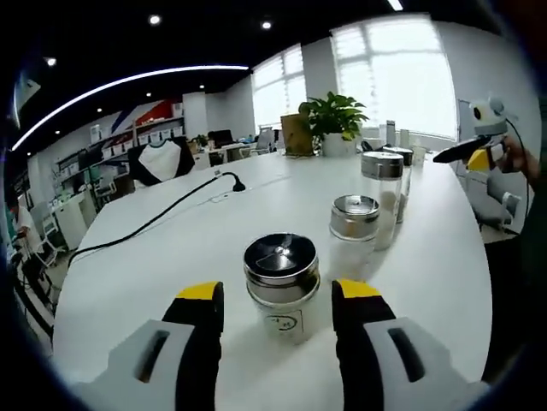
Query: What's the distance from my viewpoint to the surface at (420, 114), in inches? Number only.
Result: 58.7
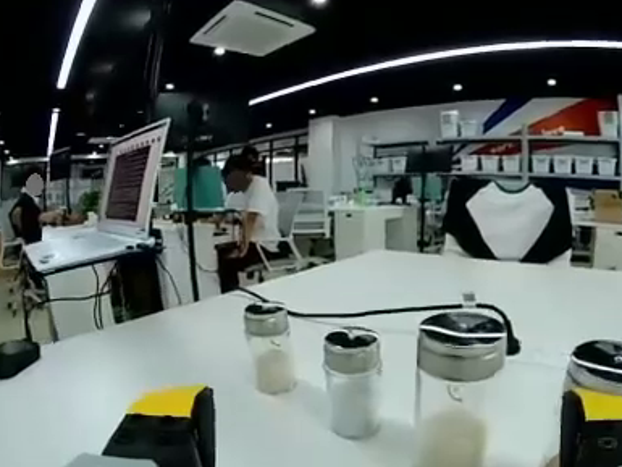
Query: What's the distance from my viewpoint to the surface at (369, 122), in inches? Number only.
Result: 224.6
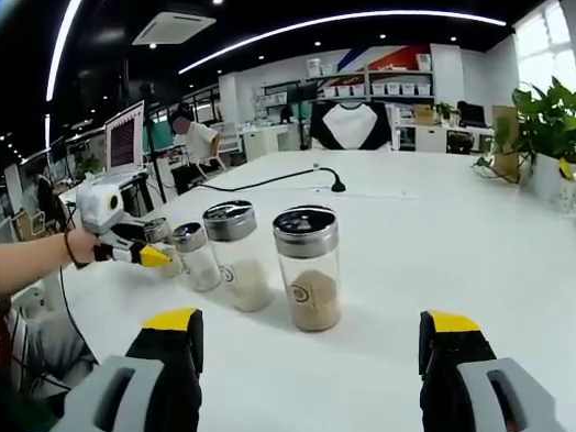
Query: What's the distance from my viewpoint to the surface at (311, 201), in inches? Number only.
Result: 21.2
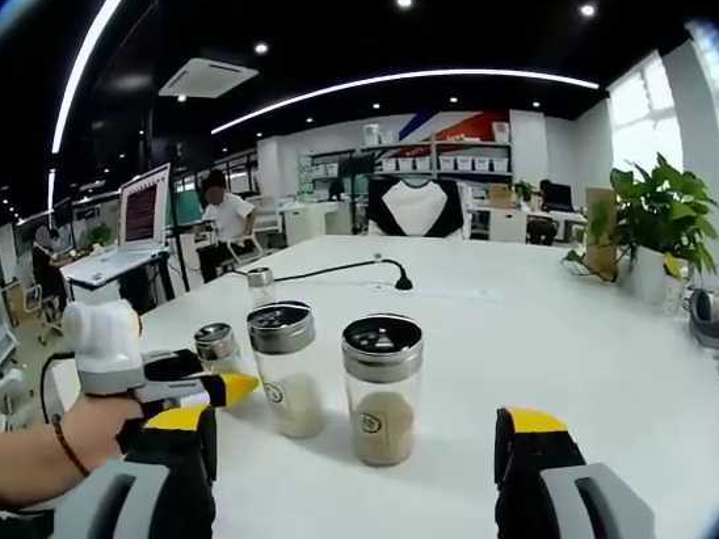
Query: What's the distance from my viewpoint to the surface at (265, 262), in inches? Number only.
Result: 34.5
